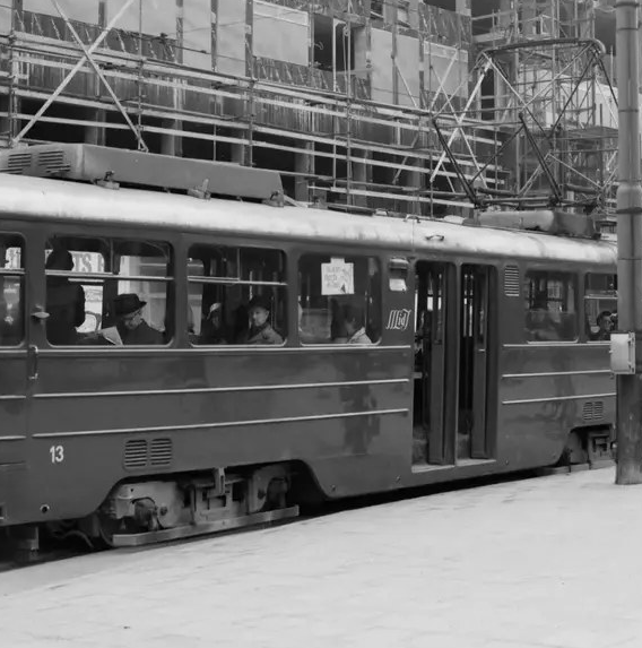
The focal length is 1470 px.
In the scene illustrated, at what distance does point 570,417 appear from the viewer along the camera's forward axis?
1738 centimetres

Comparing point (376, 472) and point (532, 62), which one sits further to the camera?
point (532, 62)

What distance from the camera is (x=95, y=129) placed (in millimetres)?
26306

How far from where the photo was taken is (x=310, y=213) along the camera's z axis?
45.2ft

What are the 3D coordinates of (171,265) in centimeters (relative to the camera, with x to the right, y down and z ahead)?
(-123, -48, 1214)

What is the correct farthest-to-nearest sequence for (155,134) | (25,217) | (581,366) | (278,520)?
(155,134) > (581,366) > (278,520) > (25,217)

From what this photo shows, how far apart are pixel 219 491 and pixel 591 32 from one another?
1130 inches

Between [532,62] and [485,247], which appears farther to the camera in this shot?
[532,62]

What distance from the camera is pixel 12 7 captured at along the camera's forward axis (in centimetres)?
2589

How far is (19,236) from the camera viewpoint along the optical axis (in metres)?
11.0

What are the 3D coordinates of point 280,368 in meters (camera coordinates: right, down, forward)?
(-0.35, 0.39, 13.14)

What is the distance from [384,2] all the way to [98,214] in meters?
24.6

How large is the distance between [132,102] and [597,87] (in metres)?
18.9

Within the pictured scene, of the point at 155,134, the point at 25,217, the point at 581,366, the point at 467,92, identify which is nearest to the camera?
the point at 25,217

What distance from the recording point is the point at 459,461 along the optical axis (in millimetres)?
15741

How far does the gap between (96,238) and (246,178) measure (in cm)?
233

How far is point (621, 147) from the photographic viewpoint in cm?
1624

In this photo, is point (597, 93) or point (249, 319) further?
point (597, 93)

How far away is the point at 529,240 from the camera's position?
55.3 feet

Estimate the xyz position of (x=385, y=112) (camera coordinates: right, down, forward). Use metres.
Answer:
(1.45, -4.71, 32.66)

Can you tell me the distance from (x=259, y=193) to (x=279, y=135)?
17592mm

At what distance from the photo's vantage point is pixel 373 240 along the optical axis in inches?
565

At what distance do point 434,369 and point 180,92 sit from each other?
14247 millimetres
